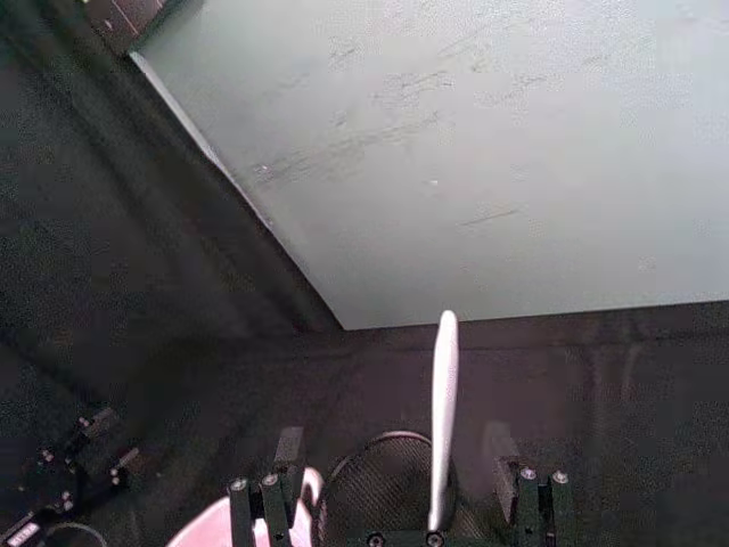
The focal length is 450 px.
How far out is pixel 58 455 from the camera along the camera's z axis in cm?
45.4

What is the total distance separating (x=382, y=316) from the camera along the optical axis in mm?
1044

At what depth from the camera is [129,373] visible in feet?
2.970

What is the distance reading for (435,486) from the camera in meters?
0.229

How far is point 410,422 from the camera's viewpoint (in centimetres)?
41.7

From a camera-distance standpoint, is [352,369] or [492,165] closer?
[352,369]

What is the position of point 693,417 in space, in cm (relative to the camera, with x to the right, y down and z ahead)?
(21.2, 9.2, 28.7)

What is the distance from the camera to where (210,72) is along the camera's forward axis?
2.604ft

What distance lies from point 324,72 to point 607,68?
399 mm

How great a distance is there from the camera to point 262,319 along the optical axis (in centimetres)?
104.8

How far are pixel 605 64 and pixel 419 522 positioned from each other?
1.795 ft

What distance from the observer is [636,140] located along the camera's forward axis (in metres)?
0.576

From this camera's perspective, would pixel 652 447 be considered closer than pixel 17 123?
Yes

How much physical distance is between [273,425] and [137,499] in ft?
0.663

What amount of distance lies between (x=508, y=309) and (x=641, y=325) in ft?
1.674

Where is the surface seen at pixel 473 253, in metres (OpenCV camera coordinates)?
(0.198, -0.038, 0.812)

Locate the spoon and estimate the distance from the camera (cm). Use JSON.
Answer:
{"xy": [443, 422], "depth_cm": 20.7}

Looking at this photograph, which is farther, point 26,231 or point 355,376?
point 26,231
